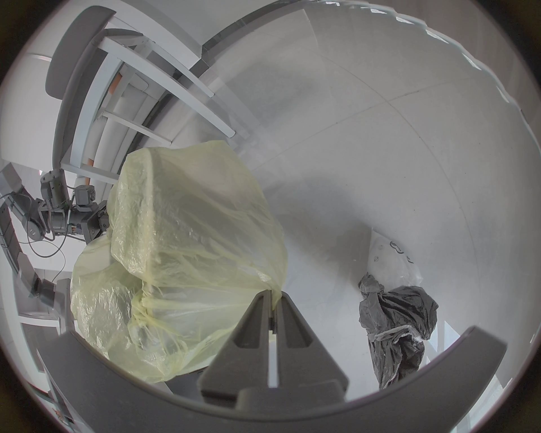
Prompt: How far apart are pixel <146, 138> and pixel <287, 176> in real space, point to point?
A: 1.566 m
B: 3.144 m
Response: A

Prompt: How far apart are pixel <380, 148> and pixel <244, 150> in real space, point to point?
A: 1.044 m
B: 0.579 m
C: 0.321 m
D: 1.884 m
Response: C

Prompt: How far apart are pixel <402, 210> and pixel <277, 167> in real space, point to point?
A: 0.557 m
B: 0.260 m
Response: B

